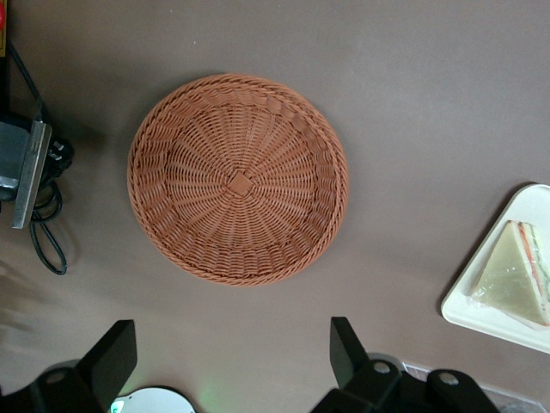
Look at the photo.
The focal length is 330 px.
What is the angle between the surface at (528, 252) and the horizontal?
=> 49°
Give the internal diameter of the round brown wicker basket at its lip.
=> 0.273 m
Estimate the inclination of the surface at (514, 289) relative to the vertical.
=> 14°
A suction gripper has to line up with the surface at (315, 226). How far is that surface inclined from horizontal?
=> 63°
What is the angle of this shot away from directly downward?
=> 22°
